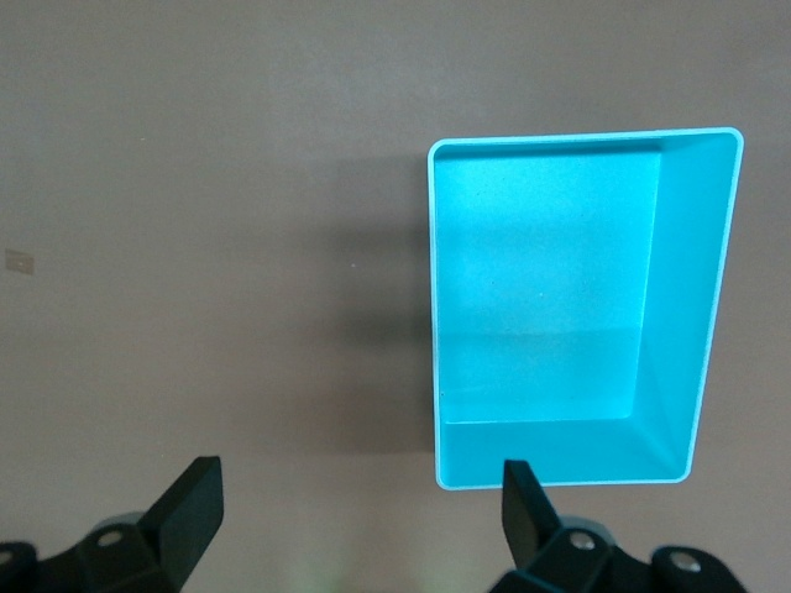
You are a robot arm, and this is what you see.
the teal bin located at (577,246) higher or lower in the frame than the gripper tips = Higher
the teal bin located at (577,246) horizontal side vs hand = Right
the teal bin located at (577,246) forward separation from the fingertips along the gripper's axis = 33.0 centimetres
